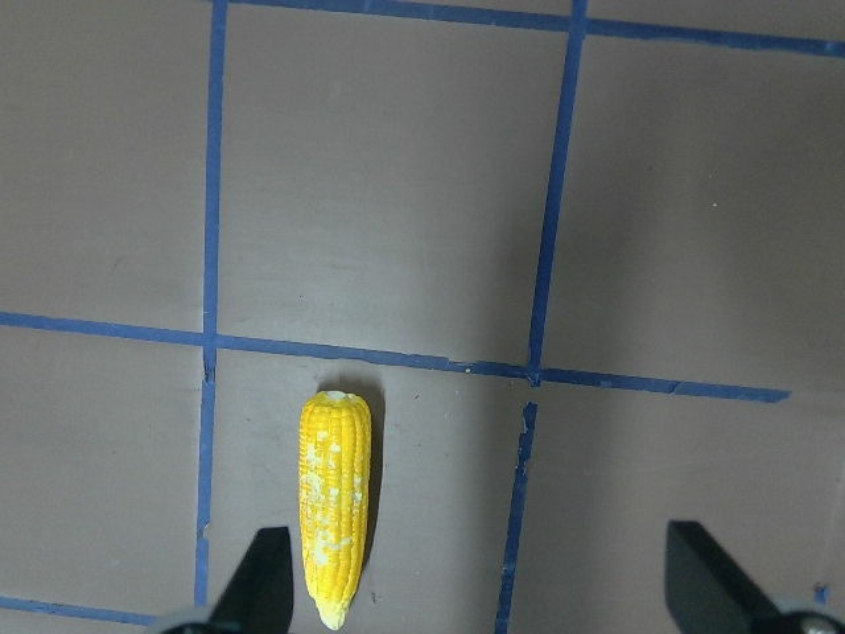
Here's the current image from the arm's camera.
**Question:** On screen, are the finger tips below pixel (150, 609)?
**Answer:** No

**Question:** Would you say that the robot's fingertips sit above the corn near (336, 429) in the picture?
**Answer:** No

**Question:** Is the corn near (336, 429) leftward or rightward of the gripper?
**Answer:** Left

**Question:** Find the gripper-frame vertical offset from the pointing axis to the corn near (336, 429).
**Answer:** 4.4 cm down

